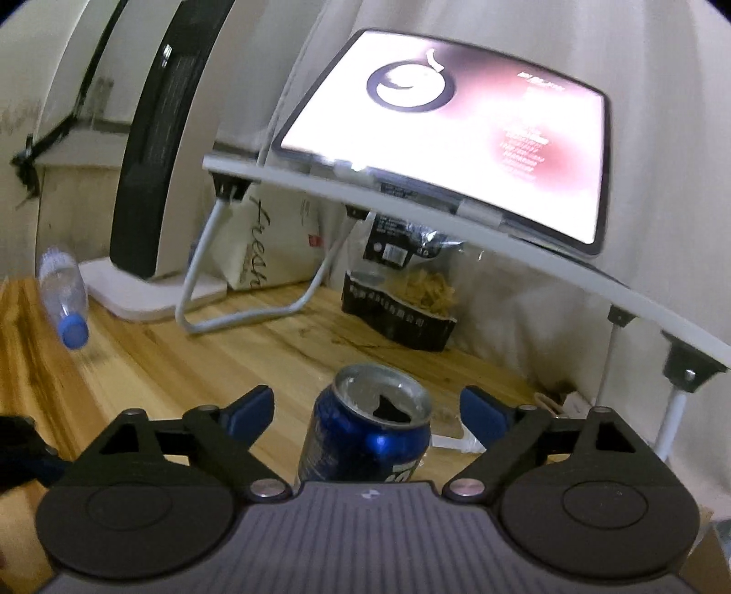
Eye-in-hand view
1. How far into the scene is the lit tablet @ (457, 128), counting from the camera in inches?
8.0
2. Can you tell how much farther the camera is from the spot at (529, 354) than from the can @ (366, 439) in inches?
15.3
3. the camera and the spot at (324, 158) less than 4 inches apart? Return a boolean.
false
